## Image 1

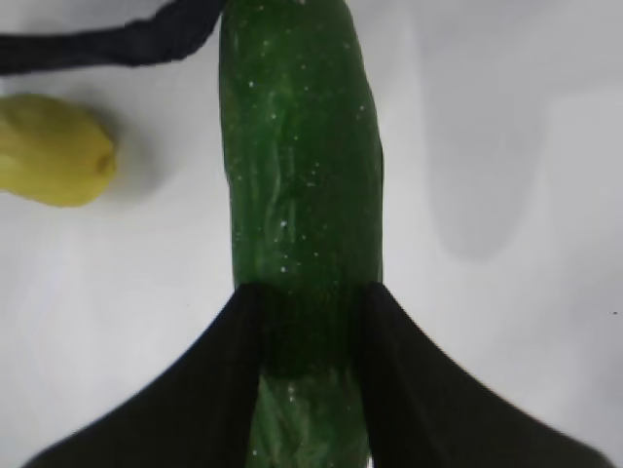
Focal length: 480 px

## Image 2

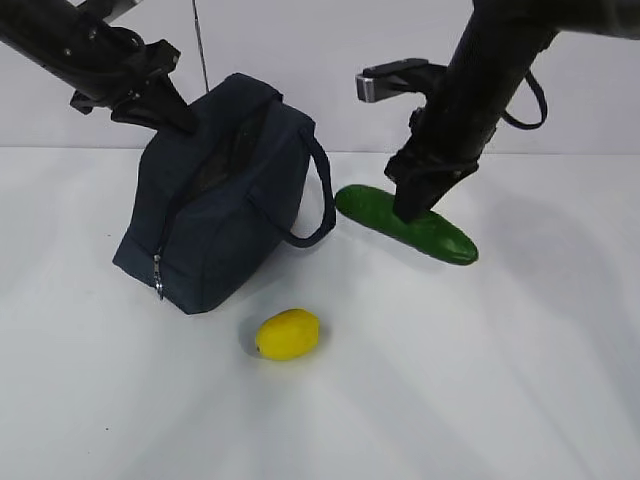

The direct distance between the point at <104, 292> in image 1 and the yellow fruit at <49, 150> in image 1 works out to 10 centimeters.
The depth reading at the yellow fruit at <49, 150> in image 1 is 22 centimeters.
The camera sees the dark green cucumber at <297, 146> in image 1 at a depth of 11 centimeters.
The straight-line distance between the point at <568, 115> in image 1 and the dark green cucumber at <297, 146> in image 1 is 17 centimeters.
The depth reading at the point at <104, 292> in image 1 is 28 centimeters.
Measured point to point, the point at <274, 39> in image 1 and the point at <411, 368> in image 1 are 8 centimeters apart.
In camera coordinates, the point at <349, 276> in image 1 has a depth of 11 centimeters.
